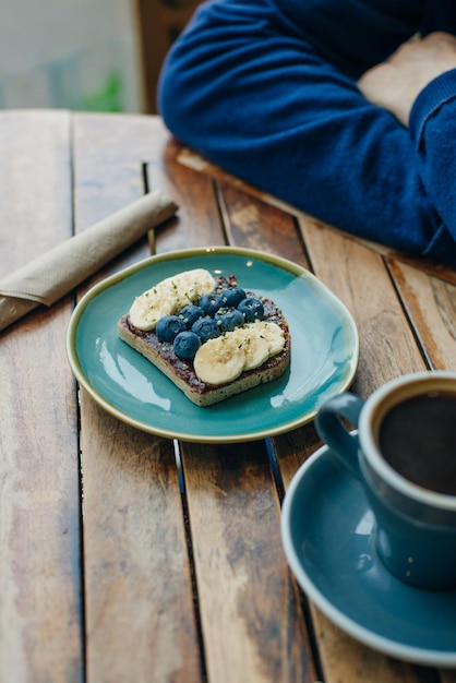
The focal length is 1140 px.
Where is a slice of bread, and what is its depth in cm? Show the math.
Pixel: (188, 368)
Edges: (122, 339), (288, 357)
Size in the image = sqrt((288 - 122)**2 + (357 - 339)**2) = 167 px
Physical size ~ 11.3 cm
Distance from the camera = focal length * physical size / size in the image = 1140 * 11.3 / 167 = 77.1 cm
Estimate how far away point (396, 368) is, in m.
0.81
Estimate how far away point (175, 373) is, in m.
0.77
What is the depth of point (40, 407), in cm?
77.1
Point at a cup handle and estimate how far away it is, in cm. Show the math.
Pixel: (338, 430)
Edges: (336, 395), (358, 478)
Size in the image = sqrt((358 - 336)**2 + (478 - 395)**2) = 86 px
Physical size ~ 4.9 cm
Distance from the camera = focal length * physical size / size in the image = 1140 * 4.9 / 86 = 65.0 cm
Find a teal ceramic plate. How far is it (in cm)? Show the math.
Pixel: (237, 412)
Edges: (69, 356), (357, 347)
Size in the image = sqrt((357 - 69)**2 + (356 - 347)**2) = 288 px
Physical size ~ 20.0 cm
Distance from the camera = focal length * physical size / size in the image = 1140 * 20.0 / 288 = 79.2 cm
